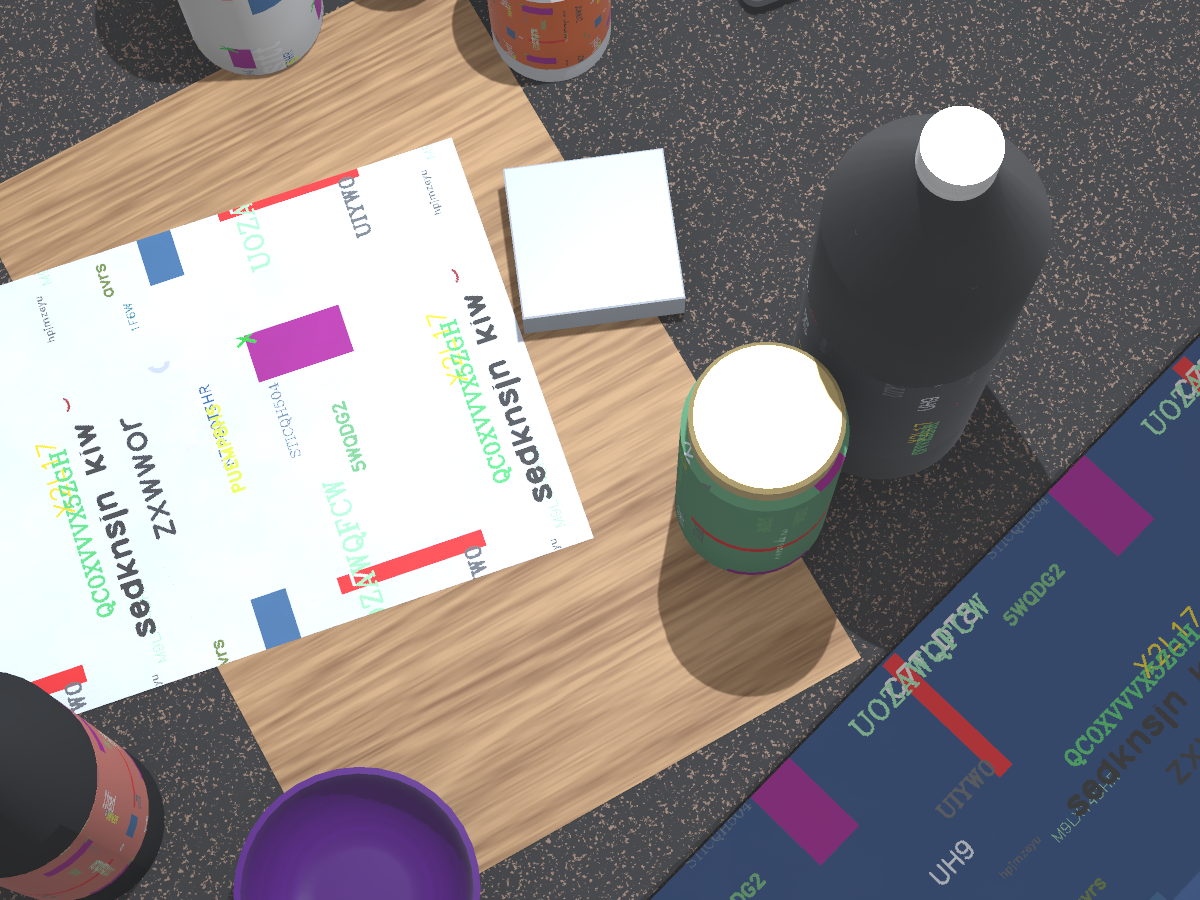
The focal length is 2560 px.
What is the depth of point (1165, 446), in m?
2.024
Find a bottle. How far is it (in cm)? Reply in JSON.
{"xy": [920, 280], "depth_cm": 94.9}
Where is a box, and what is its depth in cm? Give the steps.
Position in the image: (594, 241)
Endpoints: (584, 158), (605, 322)
Apparent size = √((605 − 584)² + (322 − 158)²) = 165 px
Actual size ≈ 7.9 cm
Distance from the camera = focal length × actual size / apparent size = 2560 × 7.9 / 165 = 122.6 cm
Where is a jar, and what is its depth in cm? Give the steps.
Position in the image: (759, 457)
Endpoints: (678, 451), (842, 465)
Apparent size = √((842 − 678)² + (465 − 451)²) = 165 px
Actual size ≈ 6.8 cm
Distance from the camera = focal length × actual size / apparent size = 2560 × 6.8 / 165 = 105.5 cm
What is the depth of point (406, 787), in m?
1.129
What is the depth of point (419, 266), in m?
1.220
